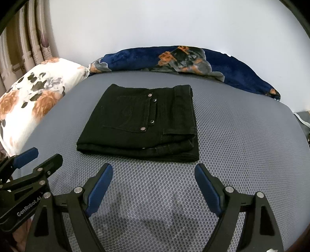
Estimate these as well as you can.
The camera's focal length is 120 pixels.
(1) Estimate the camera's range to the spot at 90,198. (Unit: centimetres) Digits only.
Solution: 6.2
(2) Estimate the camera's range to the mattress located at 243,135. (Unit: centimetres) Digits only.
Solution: 25.0
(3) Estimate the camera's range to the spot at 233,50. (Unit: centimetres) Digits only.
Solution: 39.5
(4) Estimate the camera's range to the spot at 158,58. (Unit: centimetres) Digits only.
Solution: 45.6
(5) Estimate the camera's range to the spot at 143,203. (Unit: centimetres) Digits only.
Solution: 16.8
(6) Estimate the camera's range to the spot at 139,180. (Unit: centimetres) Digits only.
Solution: 19.7
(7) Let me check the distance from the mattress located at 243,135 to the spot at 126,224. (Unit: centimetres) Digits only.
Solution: 32.0
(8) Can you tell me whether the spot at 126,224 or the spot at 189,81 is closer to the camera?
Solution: spot at 126,224
